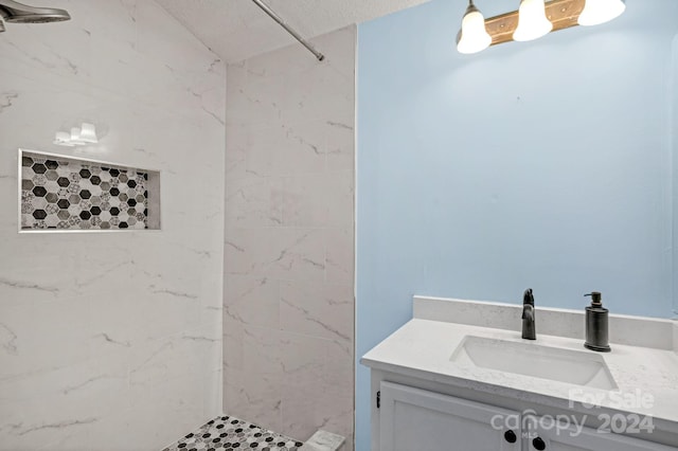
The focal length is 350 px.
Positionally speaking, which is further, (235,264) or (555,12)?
(235,264)

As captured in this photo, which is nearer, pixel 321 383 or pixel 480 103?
pixel 480 103

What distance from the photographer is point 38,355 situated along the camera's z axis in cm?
141

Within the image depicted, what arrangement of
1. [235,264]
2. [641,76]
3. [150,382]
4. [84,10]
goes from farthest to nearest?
[235,264] → [150,382] → [84,10] → [641,76]

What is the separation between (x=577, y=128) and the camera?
135 cm

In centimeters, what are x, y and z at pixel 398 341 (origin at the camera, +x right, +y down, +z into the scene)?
(23, 44, 131)

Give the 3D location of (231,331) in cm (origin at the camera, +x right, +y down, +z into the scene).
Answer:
(-68, 67, 220)

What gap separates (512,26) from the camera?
140cm

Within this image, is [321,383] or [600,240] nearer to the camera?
[600,240]

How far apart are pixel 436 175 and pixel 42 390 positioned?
1.90 meters

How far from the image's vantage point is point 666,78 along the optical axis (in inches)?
48.6

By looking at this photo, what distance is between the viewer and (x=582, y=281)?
1344 millimetres

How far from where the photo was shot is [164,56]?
188 cm

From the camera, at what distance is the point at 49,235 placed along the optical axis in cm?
144

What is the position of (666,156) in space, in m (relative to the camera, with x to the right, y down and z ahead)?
(1.16, -0.25, 1.23)

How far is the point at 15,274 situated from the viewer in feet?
4.40

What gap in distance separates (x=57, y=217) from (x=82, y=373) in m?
0.70

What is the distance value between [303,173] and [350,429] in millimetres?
1376

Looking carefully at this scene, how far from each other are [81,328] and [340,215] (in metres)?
1.29

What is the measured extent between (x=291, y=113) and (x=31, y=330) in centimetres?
155

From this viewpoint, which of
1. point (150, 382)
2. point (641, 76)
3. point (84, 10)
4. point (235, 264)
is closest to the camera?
point (641, 76)

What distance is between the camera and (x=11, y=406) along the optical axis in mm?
1335

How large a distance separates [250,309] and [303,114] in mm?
1196
